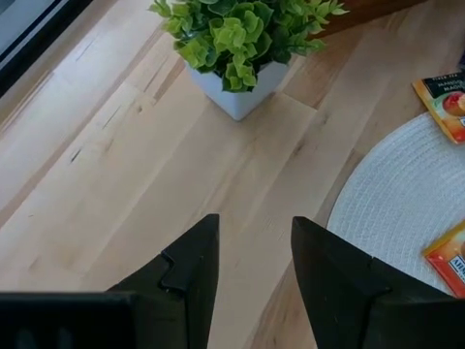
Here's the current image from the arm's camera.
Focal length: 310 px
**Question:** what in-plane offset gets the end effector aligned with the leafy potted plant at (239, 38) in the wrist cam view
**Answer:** Left 0.7 centimeters; up 6.8 centimeters.

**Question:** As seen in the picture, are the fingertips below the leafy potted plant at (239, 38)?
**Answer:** Yes.

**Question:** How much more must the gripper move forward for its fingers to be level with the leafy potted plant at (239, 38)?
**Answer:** 8.9 centimeters.

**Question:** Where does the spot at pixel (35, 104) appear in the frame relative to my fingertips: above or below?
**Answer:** Above.

